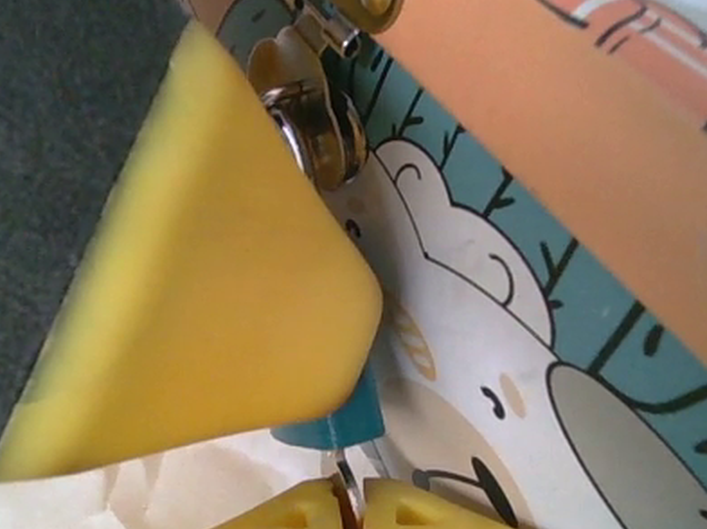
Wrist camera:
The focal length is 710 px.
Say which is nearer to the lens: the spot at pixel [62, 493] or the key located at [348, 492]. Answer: the key located at [348, 492]
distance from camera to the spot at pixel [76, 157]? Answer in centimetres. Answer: 4.8 centimetres
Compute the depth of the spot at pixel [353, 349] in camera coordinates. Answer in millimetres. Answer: 75 millimetres
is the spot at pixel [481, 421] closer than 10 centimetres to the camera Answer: yep
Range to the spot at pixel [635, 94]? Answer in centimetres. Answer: 5.2 centimetres
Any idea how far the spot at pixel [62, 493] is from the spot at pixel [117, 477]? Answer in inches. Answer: 0.5 inches
